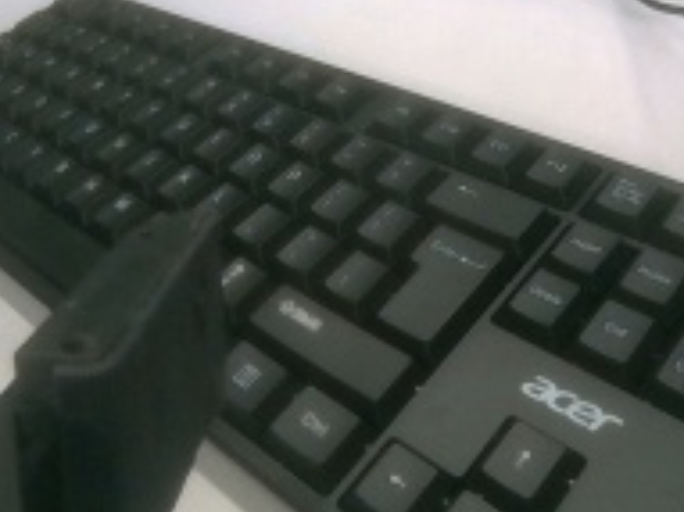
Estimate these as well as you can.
(1) what is distance of point (506,62) to the camera
Options: 0.296 meters | 1.220 meters | 0.146 meters | 0.601 meters
Solution: 0.296 meters
(2) what is distance of point (152,134) to the camera
Options: 0.531 meters | 0.278 meters | 1.932 meters | 1.013 meters
Solution: 0.278 meters
(3) what is distance of point (16,302) to the camera
Options: 0.598 meters | 0.261 meters | 0.395 meters | 0.173 meters
Solution: 0.261 meters
(4) what is distance of point (342,234) to the camera
Options: 0.447 meters | 0.898 meters | 1.804 meters | 0.223 meters
Solution: 0.223 meters
(5) what is distance of point (299,474) to the camera
Options: 0.335 meters | 0.178 meters
Solution: 0.178 meters
(6) what is distance of point (646,220) to the camera
Options: 0.316 meters | 0.509 meters | 0.820 meters | 0.196 meters
Solution: 0.196 meters
(7) Camera-to-point (610,8) range?
Options: 0.305 meters | 0.517 meters
Solution: 0.305 meters
